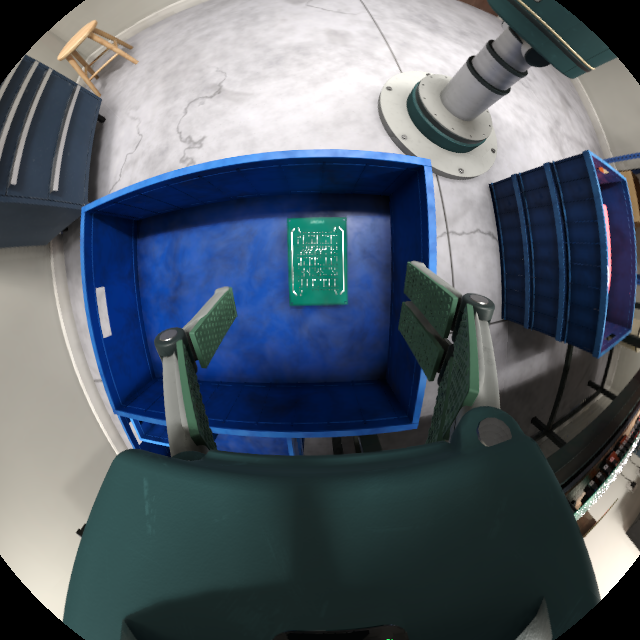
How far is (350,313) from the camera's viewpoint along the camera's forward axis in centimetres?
47.9

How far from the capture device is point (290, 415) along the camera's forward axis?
39.2 centimetres

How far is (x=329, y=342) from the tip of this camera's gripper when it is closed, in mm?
323

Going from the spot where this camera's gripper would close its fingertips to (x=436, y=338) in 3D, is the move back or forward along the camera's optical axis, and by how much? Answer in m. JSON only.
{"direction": "back", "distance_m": 0.034}

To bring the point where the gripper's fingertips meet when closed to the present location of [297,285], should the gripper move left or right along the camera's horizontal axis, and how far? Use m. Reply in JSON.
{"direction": "left", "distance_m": 0.041}

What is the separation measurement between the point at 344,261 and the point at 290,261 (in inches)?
3.92

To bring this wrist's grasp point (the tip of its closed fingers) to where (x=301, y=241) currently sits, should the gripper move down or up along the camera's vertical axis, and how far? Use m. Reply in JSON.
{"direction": "up", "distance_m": 0.132}

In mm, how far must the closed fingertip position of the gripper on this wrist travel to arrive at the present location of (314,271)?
271

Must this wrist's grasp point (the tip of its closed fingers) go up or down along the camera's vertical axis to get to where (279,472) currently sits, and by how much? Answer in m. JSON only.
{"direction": "down", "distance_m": 0.042}

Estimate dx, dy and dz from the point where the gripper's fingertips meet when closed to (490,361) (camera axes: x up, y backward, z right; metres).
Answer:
(-0.027, 0.100, 0.066)

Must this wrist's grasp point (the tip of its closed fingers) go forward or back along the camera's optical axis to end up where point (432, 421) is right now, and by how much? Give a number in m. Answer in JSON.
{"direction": "back", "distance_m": 0.067}

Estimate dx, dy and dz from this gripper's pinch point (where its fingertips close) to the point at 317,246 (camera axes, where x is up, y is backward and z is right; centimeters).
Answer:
(12.3, -24.8, -0.4)

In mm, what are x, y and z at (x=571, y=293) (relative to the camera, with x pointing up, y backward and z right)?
(84, -455, 801)

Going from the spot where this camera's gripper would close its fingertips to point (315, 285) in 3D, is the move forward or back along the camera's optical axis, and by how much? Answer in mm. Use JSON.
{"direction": "forward", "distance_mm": 265}

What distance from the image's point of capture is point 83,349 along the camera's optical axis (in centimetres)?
86.9

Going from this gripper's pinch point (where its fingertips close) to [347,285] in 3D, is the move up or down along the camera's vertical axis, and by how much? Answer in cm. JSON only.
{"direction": "up", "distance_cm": 5.3}

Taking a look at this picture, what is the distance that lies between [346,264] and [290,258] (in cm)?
10.4

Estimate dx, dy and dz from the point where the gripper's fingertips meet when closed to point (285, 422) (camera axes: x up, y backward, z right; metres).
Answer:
(-0.183, -0.197, -0.057)

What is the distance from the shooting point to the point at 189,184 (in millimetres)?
296

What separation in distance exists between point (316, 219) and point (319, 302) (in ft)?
0.51
